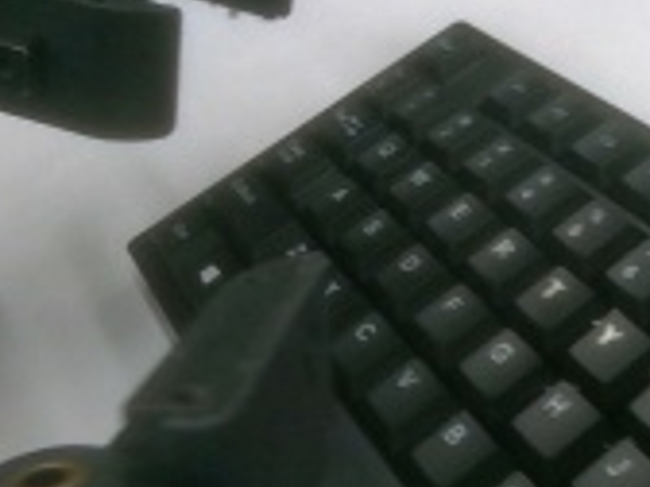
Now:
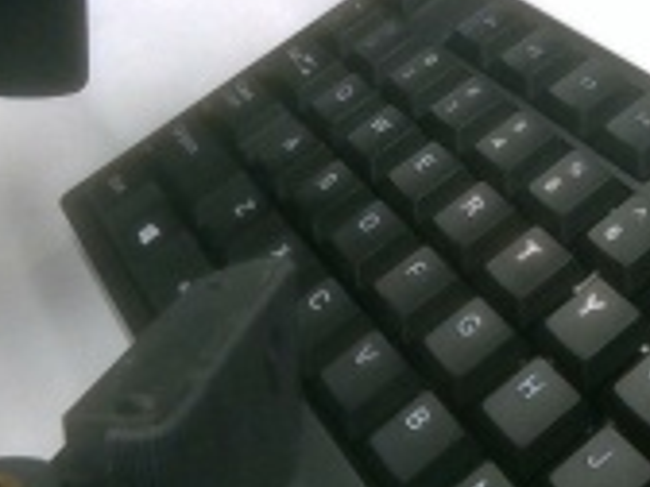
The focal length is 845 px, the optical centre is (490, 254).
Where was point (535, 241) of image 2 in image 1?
[560, 279]
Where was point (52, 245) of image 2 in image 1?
[117, 286]
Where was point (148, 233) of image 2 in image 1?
[210, 273]
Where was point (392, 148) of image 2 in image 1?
[431, 199]
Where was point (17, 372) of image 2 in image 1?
[84, 400]
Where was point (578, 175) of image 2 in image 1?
[598, 222]
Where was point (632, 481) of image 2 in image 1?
out of view
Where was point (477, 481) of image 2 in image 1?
out of view
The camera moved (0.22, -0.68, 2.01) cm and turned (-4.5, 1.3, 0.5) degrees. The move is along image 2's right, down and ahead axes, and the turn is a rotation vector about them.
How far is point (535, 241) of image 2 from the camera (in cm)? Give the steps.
In image 1: (560, 279)
Lens distortion: small
With the camera's turn undone = (560, 279) rotated by (4.5, -1.3, -0.5) degrees = (541, 212)
Disparity in y = 212 - 241 = -29 px
Pixels from centre = 212 - 254 = -42 px
Depth = (focal length × move down - pixels from centre × move ahead) / disparity = (845 × (-0.68) - (-42) × 2.01) / (-29) = (-574.6 - (-84.42)) / (-29) = -490.18 / (-29) = 16.9 cm
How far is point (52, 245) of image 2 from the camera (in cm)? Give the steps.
In image 1: (117, 286)
Lens distortion: small
With the camera's turn undone = (117, 286) rotated by (4.5, -1.3, -0.5) degrees = (94, 223)
Disparity in x = 94 - 52 = 42 px
Pixels from centre = 94 - 490 = -396 px
Depth = (focal length × move right - pixels from centre × move ahead) / disparity = (845 × 0.22 - (-396) × 2.01) / 42 = (185.9 - (-795.96)) / 42 = 981.86 / 42 = 23.4 cm
